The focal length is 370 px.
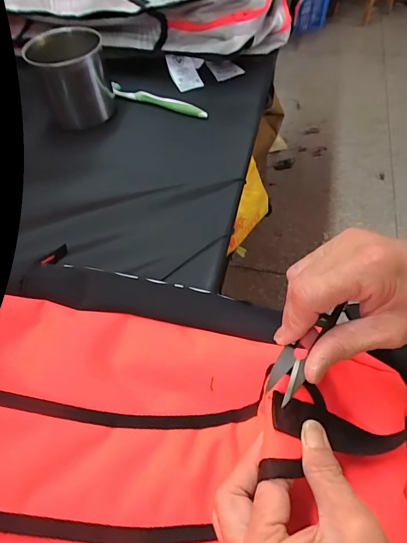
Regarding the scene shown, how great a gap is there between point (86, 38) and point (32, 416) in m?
0.481

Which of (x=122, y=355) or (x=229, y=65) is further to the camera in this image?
(x=229, y=65)

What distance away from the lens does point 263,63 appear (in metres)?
0.603

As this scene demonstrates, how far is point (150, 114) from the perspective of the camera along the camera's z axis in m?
0.541

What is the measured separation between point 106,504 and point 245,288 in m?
0.994

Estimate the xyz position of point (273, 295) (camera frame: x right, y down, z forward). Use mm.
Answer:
(226, 78, 1180)

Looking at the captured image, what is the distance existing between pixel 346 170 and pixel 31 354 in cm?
151.7

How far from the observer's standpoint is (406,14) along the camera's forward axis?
2233 mm

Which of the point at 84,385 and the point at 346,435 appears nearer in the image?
the point at 346,435

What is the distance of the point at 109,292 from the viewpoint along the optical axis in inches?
12.97

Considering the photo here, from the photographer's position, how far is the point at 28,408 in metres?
0.262

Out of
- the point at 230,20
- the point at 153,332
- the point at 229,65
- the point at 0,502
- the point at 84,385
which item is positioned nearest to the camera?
the point at 0,502

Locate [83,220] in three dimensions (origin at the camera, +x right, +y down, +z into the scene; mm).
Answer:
(-136, -58, 416)

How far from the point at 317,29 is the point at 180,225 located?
2420mm

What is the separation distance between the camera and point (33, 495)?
0.776 feet

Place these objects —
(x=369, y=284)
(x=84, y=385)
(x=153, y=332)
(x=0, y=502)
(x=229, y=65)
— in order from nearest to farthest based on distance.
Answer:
(x=369, y=284) < (x=0, y=502) < (x=84, y=385) < (x=153, y=332) < (x=229, y=65)

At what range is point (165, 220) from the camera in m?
0.409

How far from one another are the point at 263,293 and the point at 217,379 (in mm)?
917

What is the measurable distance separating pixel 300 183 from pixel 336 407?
4.262 ft

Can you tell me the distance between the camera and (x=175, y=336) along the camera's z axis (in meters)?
0.315

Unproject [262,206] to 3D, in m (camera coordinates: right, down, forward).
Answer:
(0.131, -0.144, 0.812)

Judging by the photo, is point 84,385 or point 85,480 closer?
point 85,480

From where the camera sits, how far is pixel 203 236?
1.299 feet
